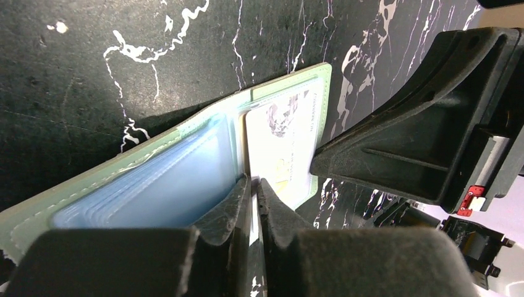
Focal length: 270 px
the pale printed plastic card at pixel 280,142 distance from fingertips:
2.8cm
